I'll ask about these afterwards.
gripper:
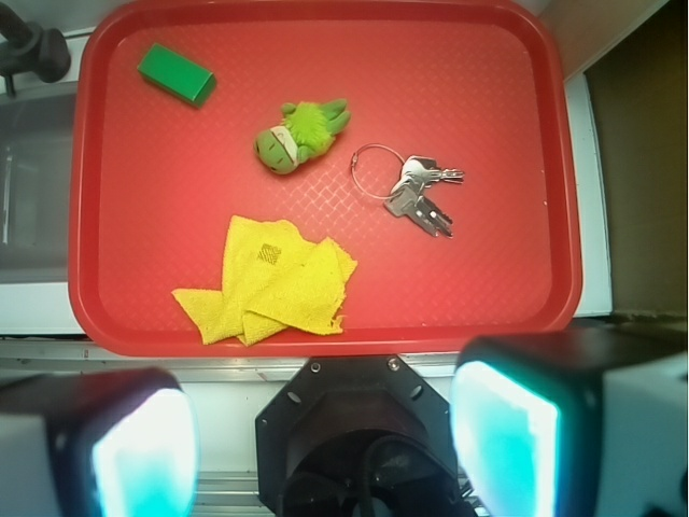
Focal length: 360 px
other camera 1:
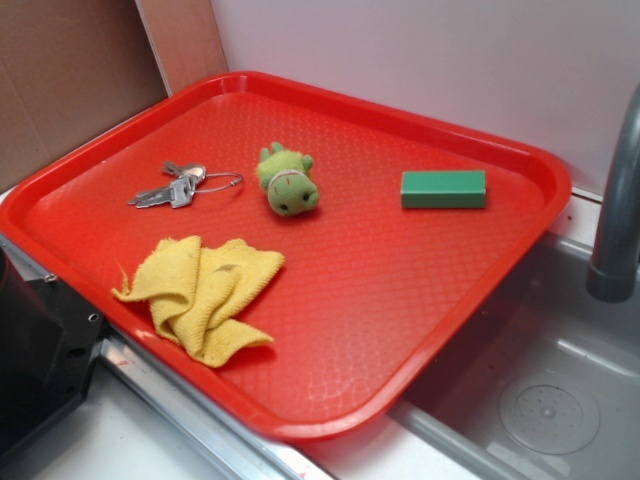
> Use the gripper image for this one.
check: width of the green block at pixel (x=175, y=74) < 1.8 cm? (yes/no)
No.
